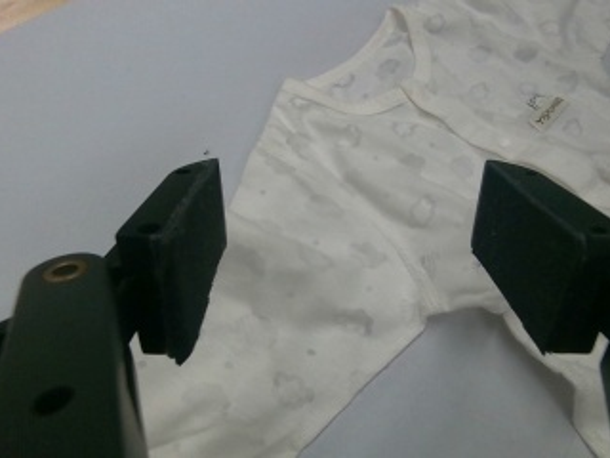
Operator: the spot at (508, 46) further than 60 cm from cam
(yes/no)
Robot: no
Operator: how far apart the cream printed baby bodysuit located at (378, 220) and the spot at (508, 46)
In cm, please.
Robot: 18.9 cm
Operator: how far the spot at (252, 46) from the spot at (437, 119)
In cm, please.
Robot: 13.5 cm
